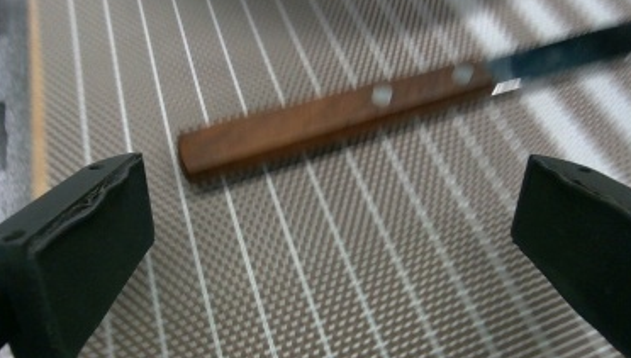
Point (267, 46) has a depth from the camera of 5.2 in.
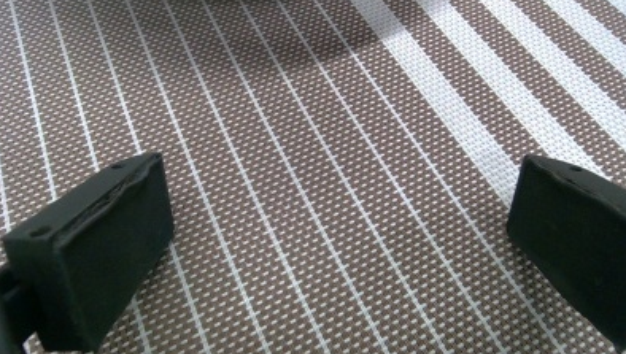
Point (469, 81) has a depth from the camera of 4.5 in.
